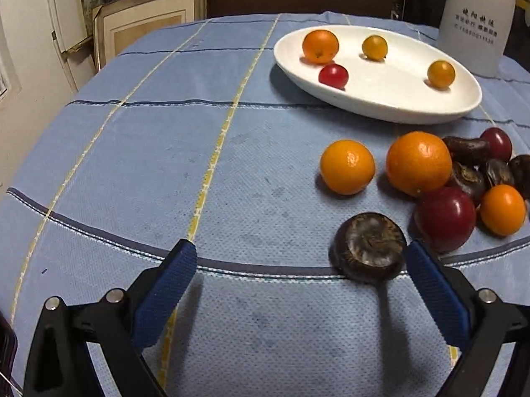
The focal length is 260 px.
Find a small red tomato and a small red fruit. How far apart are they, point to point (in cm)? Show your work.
Small red tomato: at (333, 75), depth: about 23.9 cm
Small red fruit: at (500, 145), depth: about 18.1 cm
Offset across the image: about 16.5 cm
Depth offset = 23.9 - 18.1 = 5.8 cm
Straight-line distance = sqrt(offset across the image^2 + depth offset^2) = sqrt(16.5^2 + 5.8^2) = 17.5 cm
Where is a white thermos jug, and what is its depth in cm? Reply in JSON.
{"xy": [475, 26], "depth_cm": 31.4}
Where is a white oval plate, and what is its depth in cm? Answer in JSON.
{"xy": [389, 90], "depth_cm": 27.4}
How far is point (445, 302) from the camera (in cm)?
7.0
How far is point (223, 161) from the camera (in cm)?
19.7
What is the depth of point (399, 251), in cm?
12.6
